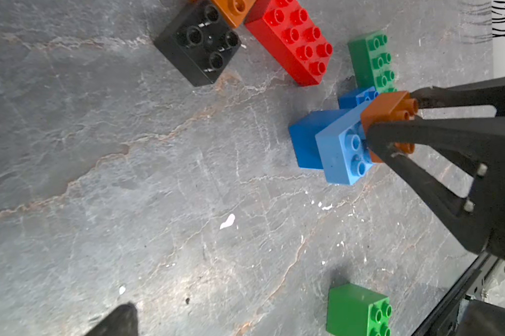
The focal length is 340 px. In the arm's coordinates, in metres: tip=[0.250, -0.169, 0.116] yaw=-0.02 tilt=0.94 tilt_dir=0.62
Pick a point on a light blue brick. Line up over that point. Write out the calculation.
Light blue brick: pixel (341, 149)
Going straight down, the gripper lands at: (136, 240)
Error right in the image: about 0.094 m
Error up in the image: about 0.041 m
Image right, in the arm's axes = (cos(yaw), sin(yaw)) = (cos(-0.02), sin(-0.02)) = (1.000, -0.020)
Image up, in the arm's axes = (-sin(yaw), cos(yaw)) = (0.020, 1.000)
Move = error right * image right + error up * image up = 0.094 * (1.000, -0.020) + 0.041 * (0.020, 1.000) = (0.095, 0.039) m
New position = tip + move = (0.250, -0.169) + (0.095, 0.039) = (0.345, -0.130) m
Distance to move = sqrt(0.095^2 + 0.039^2) = 0.103 m
Lined up before moving (within 0.02 m)? 0.103 >= 0.02, so no
